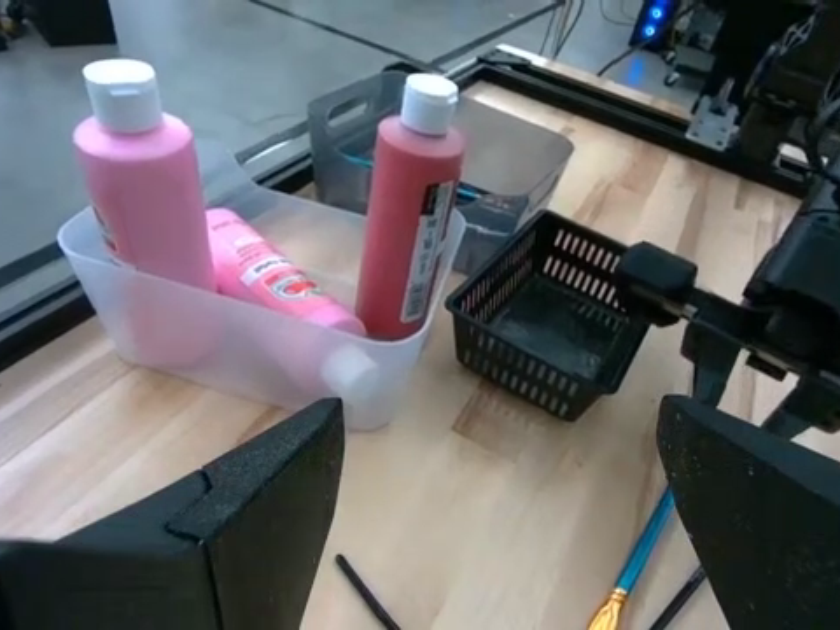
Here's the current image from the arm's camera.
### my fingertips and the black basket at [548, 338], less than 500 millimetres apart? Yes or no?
yes

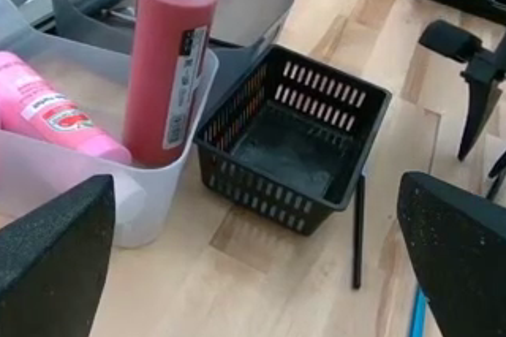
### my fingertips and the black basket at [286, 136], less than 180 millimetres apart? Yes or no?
no

